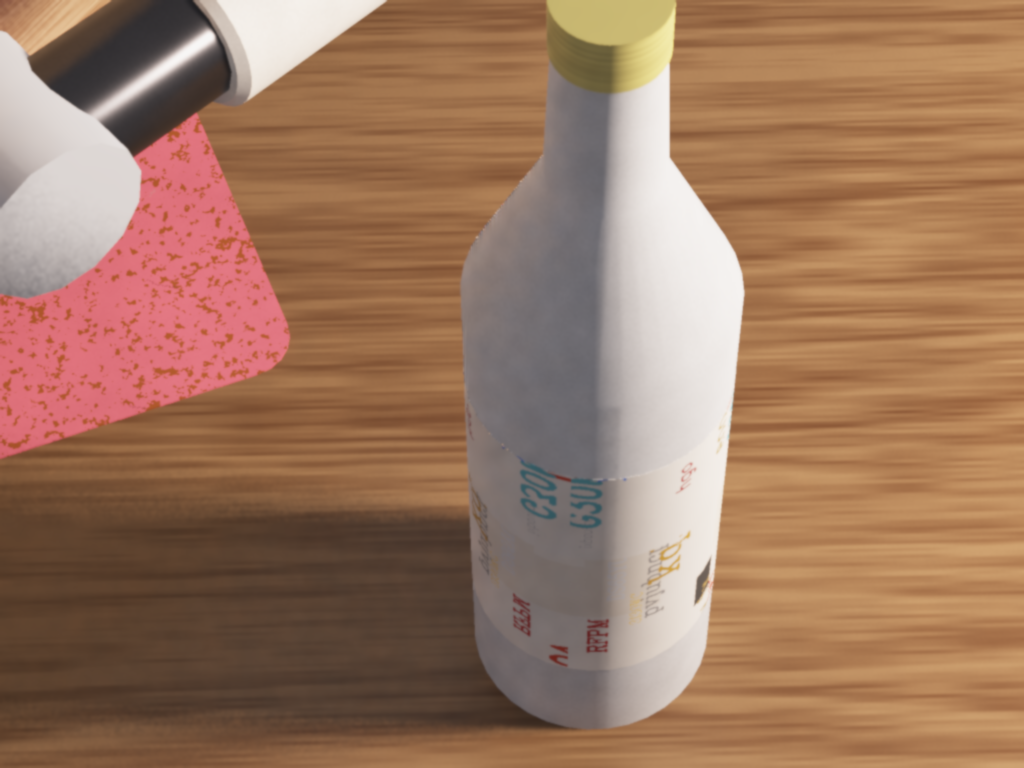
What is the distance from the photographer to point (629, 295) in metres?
0.671

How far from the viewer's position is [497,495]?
75.0cm

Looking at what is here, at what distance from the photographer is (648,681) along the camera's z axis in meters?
0.824

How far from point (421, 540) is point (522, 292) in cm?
21.8

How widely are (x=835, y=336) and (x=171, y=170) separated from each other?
0.820 feet

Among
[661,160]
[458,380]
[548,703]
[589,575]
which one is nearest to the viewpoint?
[661,160]

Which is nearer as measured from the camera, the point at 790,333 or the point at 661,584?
the point at 661,584

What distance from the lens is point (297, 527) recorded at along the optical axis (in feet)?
2.906

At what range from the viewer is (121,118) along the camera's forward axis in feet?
2.498

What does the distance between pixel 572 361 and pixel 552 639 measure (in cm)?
14.2

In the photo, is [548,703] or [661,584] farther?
[548,703]

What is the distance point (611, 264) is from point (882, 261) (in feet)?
0.984

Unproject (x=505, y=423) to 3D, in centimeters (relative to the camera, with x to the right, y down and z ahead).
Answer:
(-0.2, 1.1, 71.4)

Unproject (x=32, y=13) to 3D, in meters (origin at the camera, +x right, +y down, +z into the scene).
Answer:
(-0.171, -0.132, 0.944)

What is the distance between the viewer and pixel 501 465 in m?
0.734

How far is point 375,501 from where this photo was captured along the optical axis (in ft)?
2.924

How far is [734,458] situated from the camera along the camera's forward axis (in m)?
0.900

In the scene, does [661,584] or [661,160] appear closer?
[661,160]

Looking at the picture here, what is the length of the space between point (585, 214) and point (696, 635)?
0.213 m

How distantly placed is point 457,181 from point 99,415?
0.159 m

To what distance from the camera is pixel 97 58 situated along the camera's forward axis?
0.760 metres

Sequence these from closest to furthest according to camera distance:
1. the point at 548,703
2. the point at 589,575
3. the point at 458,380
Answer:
the point at 589,575 → the point at 548,703 → the point at 458,380

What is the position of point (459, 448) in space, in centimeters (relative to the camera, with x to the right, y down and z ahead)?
(-1.8, 2.2, 90.3)
